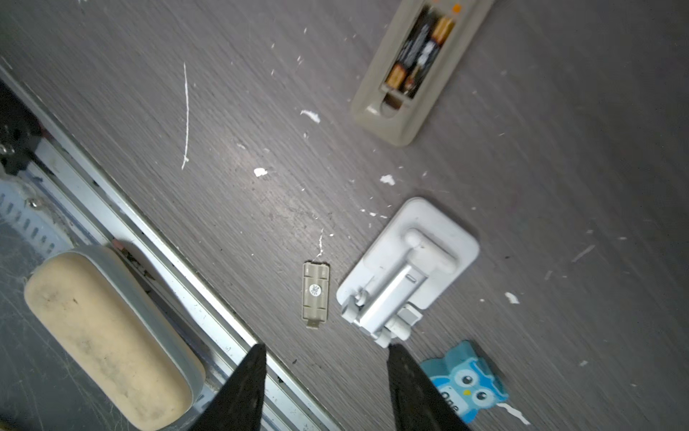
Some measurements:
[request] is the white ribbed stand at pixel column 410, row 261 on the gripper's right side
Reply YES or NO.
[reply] YES
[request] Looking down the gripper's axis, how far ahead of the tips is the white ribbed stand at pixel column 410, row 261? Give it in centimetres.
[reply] 8.4 centimetres
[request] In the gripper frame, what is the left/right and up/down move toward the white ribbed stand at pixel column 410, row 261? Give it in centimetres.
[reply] 6.2 centimetres right and 2.0 centimetres down
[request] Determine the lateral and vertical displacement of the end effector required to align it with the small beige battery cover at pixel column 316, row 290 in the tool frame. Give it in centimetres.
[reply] 1.0 centimetres left and 6.9 centimetres down
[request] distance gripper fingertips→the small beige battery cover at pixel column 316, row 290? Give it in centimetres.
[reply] 12.9 centimetres
